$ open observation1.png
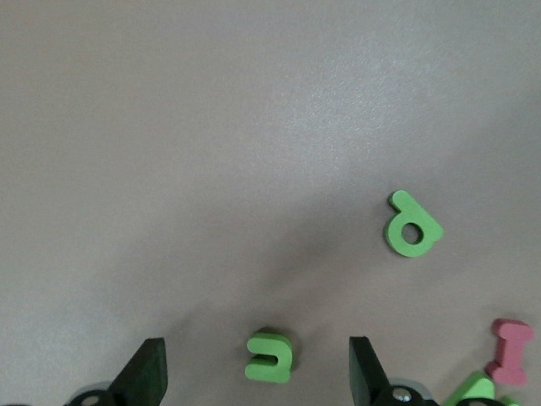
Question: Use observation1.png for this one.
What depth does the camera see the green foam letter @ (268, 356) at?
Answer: roughly 20.9 cm

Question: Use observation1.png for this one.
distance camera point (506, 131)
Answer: roughly 19.2 cm

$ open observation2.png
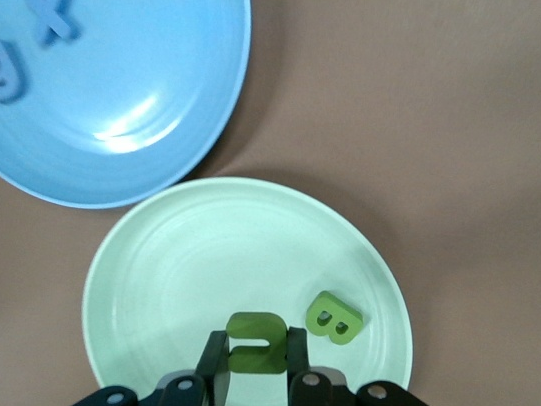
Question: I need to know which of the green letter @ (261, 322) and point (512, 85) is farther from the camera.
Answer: point (512, 85)

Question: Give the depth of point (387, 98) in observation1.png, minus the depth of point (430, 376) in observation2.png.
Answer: -3.8 cm

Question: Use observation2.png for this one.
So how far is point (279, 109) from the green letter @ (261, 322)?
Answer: roughly 12.5 cm

